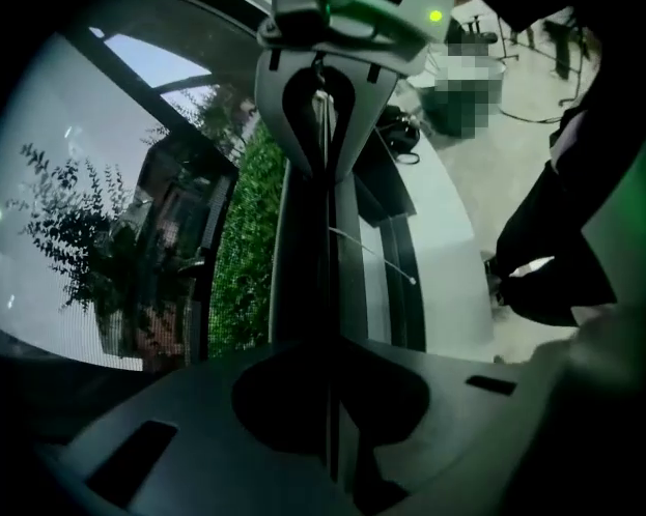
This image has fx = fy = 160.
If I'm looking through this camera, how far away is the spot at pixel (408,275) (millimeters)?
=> approximately 682 mm
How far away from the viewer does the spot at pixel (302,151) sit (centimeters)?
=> approximately 11.6 cm
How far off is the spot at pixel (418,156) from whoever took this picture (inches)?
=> approximately 28.9 in
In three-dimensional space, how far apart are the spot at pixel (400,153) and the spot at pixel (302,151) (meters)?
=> approximately 0.986 m
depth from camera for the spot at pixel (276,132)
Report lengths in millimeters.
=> approximately 107 mm
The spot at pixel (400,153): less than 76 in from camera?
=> yes
